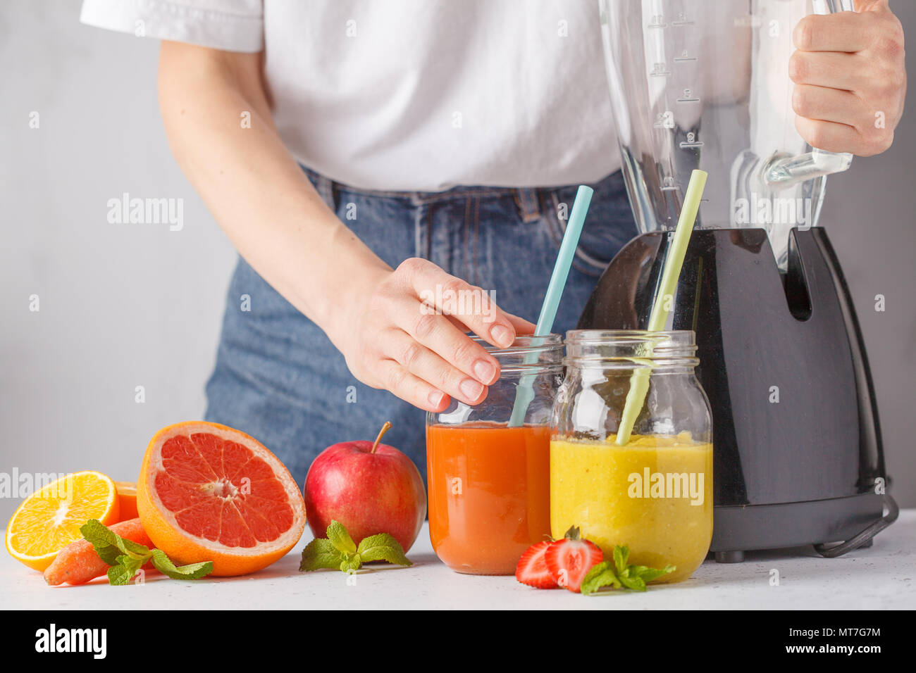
Width-wise, the red apple comes in at 6.8 cm.
In this image, the depth of the red apple is roughly 77.7 cm.
The distance from the camera to the halved grapefruit is 76.0 cm.
The span of the green drinking straw at [663, 298] from edge to edge is 0.7 cm.
The glass mason jar at [644, 463] is approximately 7.9 cm in width.
Seen from the camera, the carrot lies at a depth of 73.5 cm.
The width across the halved grapefruit works out to 9.4 cm.
